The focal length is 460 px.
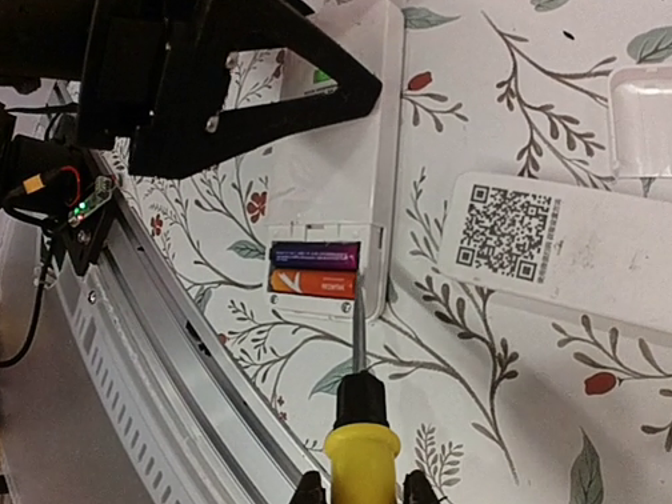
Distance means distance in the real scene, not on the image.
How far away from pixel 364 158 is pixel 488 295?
67 millimetres

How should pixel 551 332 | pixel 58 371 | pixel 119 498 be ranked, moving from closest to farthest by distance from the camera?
1. pixel 551 332
2. pixel 119 498
3. pixel 58 371

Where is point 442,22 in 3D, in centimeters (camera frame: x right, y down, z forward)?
(4.4, -9.8, 17.3)

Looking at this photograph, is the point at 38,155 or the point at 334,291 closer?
the point at 334,291

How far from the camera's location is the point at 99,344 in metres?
0.299

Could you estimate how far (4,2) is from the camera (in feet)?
0.325

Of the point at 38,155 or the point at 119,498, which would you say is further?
the point at 38,155

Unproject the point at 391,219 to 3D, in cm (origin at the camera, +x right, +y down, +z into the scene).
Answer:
(2.1, -1.2, 17.3)

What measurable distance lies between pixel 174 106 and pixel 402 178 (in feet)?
0.301

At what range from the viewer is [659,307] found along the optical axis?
3.89 inches

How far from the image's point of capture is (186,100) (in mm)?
120

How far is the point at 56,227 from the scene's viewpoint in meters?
0.347

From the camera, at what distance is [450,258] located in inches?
5.40

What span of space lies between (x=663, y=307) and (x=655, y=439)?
4.7cm

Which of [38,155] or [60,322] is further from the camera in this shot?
[60,322]

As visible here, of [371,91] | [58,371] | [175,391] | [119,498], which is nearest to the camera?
[371,91]

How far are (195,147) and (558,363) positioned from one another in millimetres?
133

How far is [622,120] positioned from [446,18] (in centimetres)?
8.8

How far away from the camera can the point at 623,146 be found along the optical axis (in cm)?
12.3

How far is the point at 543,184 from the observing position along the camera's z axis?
12.2 centimetres

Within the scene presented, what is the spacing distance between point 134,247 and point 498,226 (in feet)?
0.791

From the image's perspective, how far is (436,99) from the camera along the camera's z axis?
0.559 feet

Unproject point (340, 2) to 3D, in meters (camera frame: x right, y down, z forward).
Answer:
(0.001, -0.127, 0.208)
